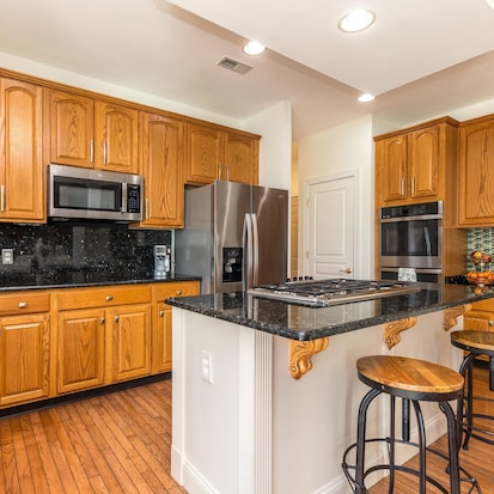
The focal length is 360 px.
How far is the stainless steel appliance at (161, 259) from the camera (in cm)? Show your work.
Edge pixels: (162, 244), (162, 279)
True span ≈ 34.1 cm
Span in pixels = 279 - 244 = 35 px
Distance = focal length · true span / span in pixels = 360 · 34.1 / 35 = 350.7 cm
